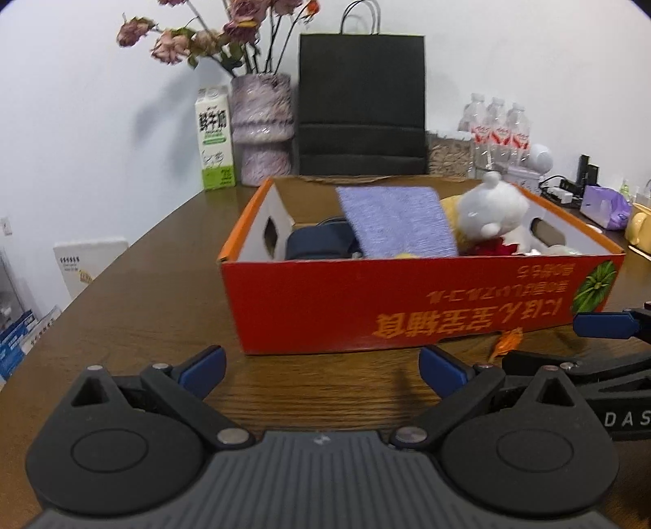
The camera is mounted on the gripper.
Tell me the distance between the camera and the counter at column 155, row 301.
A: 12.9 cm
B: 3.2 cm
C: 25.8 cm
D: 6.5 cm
C
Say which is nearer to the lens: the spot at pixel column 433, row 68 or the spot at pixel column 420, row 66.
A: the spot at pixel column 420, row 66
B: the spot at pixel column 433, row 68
A
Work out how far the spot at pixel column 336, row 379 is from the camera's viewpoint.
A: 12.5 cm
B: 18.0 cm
B
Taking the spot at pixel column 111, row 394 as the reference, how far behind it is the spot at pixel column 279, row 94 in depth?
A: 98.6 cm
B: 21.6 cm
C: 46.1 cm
C
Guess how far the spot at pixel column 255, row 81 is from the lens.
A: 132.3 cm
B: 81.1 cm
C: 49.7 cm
C
